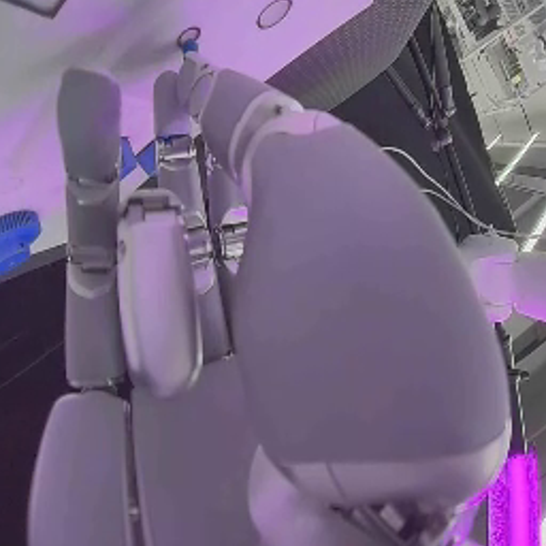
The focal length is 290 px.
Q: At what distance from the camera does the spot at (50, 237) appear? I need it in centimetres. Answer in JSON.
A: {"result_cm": 25.4}
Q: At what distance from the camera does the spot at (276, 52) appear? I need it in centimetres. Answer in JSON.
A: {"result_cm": 18.4}
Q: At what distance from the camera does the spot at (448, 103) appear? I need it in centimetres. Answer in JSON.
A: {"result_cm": 54.5}
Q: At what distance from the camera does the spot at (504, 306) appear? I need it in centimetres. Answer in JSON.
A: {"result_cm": 38.6}
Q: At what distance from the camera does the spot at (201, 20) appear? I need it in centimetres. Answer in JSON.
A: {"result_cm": 10.3}
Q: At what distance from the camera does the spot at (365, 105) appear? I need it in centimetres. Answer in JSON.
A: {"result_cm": 61.3}
